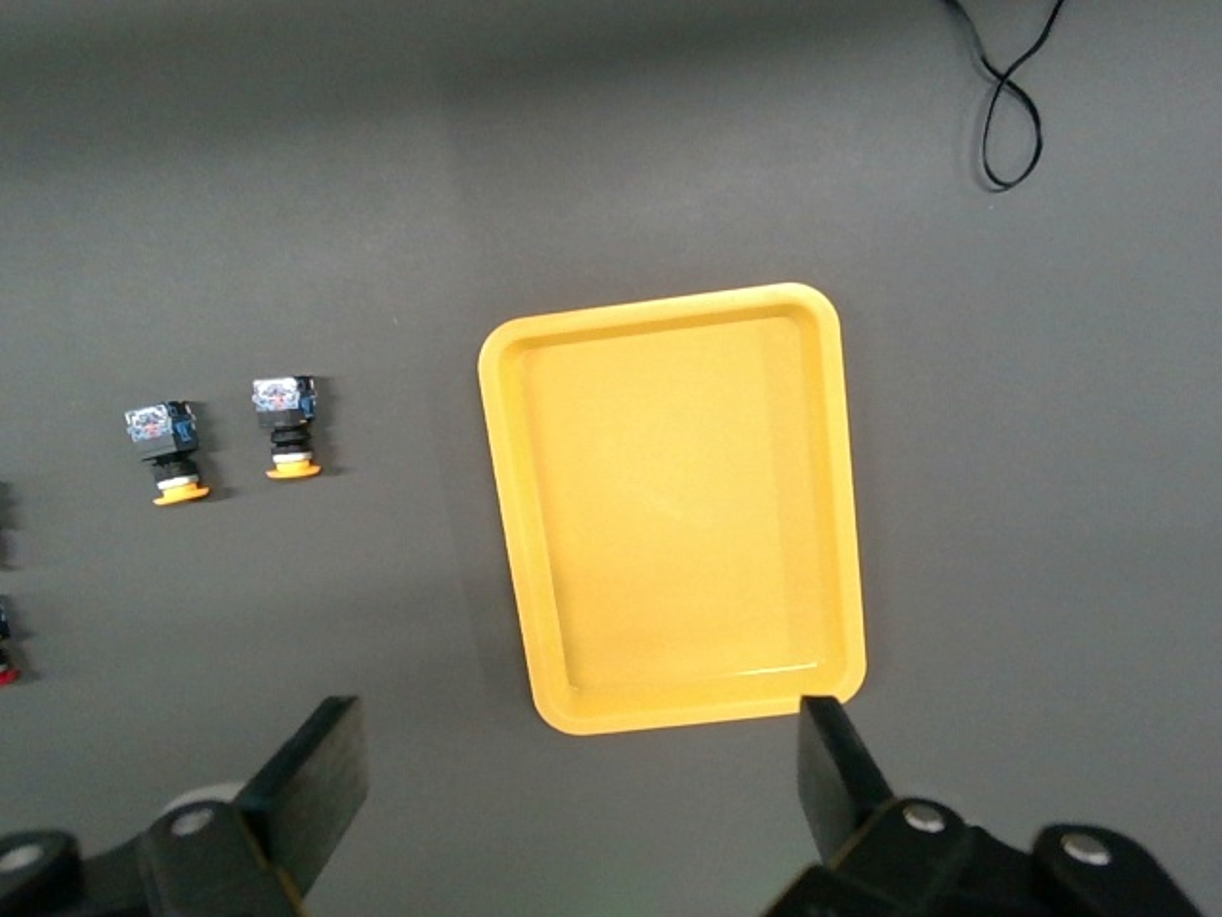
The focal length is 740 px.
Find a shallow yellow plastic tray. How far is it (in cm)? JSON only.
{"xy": [669, 434], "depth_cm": 57.8}
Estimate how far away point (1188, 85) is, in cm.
52.0
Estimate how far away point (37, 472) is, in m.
0.612
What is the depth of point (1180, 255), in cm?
54.0
